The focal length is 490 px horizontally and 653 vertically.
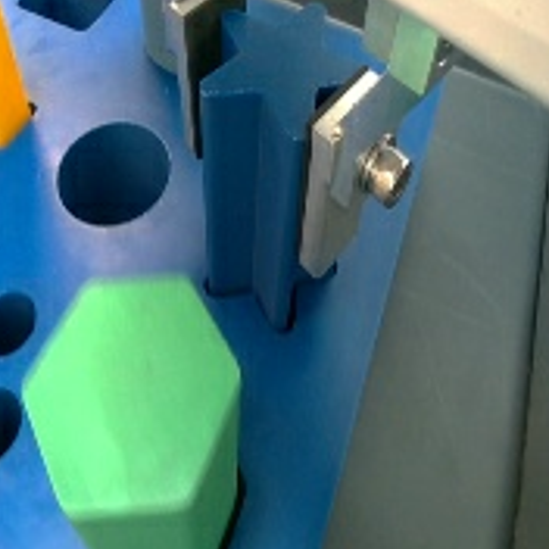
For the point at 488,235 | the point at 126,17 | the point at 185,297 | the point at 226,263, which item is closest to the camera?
the point at 185,297

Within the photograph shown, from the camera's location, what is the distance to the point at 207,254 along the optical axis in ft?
0.498

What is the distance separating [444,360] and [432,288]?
0.096 ft

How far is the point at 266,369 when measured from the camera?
151 mm

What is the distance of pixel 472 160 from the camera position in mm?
281

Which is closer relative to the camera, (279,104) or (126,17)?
(279,104)

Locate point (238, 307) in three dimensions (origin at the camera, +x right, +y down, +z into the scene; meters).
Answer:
(-0.012, 0.008, 0.160)

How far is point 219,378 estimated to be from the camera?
0.093 meters

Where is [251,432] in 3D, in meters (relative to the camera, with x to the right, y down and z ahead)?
(-0.007, 0.034, 0.142)

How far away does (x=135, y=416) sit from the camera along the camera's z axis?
0.088 metres

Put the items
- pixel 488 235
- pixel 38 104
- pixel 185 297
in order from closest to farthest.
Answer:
pixel 185 297
pixel 38 104
pixel 488 235

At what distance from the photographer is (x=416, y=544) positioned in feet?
0.600

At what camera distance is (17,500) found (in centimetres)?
12.8

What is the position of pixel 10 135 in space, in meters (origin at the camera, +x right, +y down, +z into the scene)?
(-0.106, -0.042, 0.189)

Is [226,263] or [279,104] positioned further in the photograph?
[226,263]

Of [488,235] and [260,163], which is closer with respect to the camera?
[260,163]

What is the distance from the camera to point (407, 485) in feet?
0.633

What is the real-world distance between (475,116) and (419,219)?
0.079m

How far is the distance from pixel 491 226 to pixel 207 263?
0.561 feet

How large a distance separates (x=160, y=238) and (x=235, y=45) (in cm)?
6.2

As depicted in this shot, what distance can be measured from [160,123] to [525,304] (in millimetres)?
181

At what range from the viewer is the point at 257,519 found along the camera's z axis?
13.1 cm

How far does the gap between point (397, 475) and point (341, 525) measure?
0.092 ft
